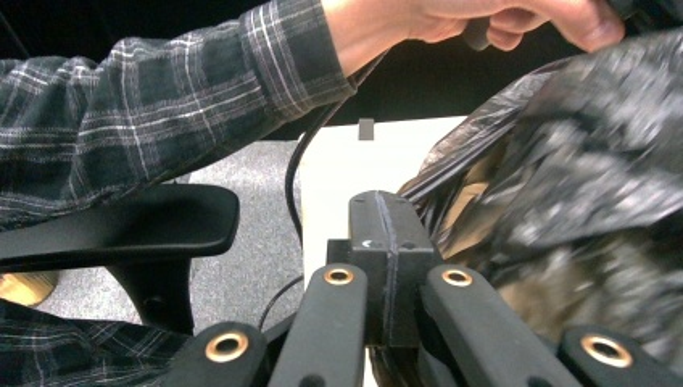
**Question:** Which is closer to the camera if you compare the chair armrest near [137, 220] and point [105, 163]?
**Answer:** point [105, 163]

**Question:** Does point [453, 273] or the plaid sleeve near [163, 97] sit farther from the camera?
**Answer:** the plaid sleeve near [163, 97]

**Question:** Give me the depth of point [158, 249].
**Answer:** 33.7 cm

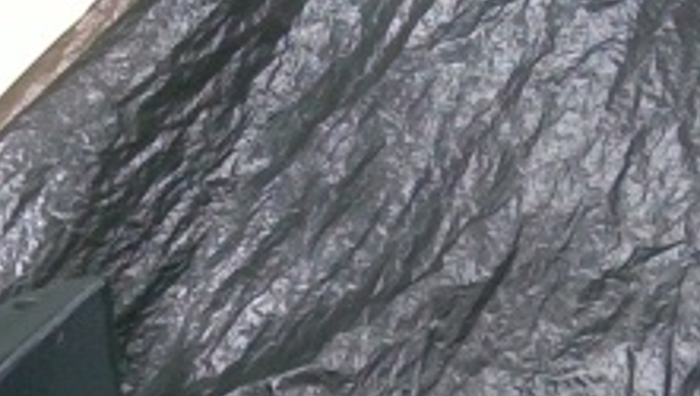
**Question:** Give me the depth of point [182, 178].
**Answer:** 12.5 cm

